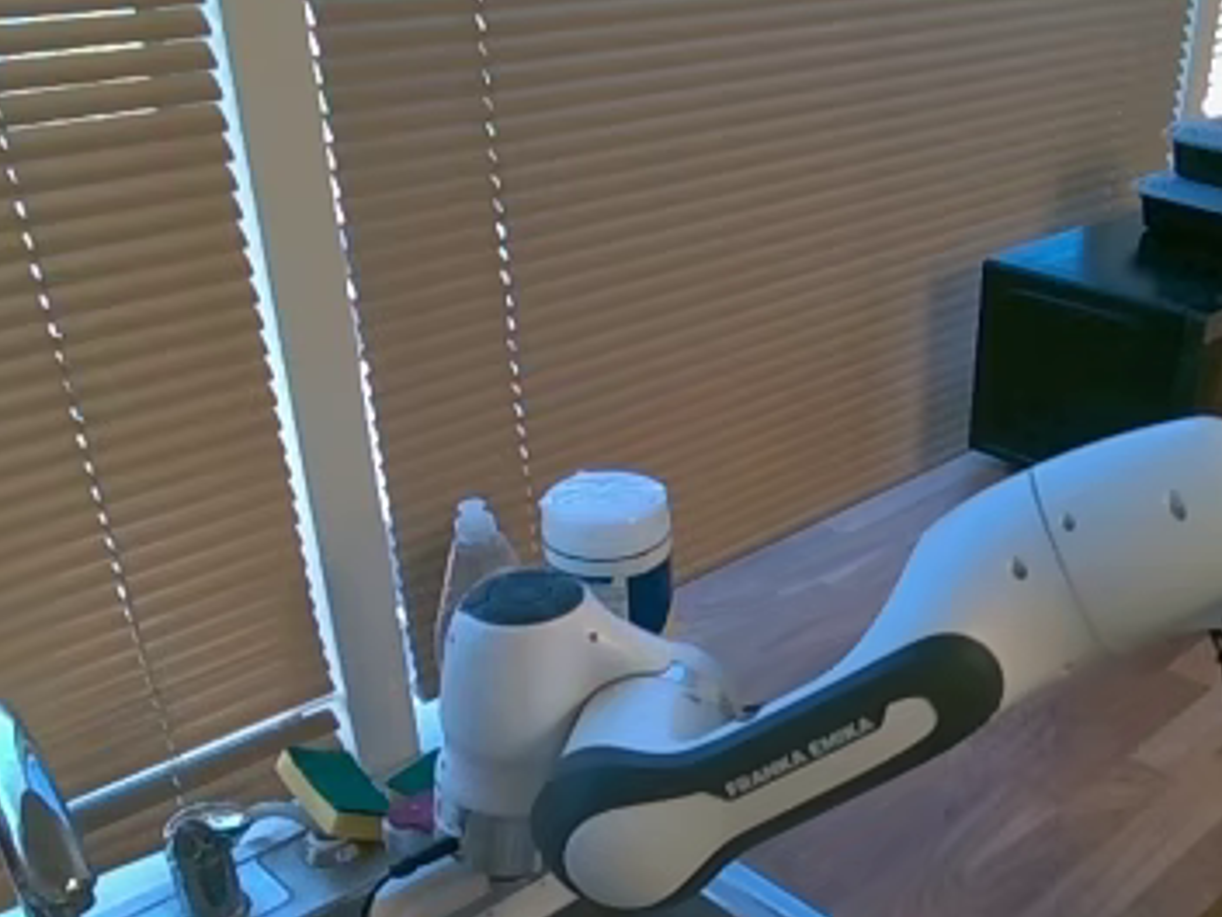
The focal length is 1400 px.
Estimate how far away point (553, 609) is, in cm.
77.9
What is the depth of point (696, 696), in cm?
79.2
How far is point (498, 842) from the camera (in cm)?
83.3
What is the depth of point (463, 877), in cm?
84.7
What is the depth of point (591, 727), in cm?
76.2
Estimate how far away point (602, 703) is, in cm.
78.4
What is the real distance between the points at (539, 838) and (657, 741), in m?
0.08
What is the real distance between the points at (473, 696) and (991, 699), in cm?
28.8
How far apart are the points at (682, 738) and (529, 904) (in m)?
0.22
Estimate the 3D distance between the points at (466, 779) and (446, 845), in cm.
4.9
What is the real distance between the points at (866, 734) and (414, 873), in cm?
30.4
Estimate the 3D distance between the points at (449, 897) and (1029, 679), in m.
0.37
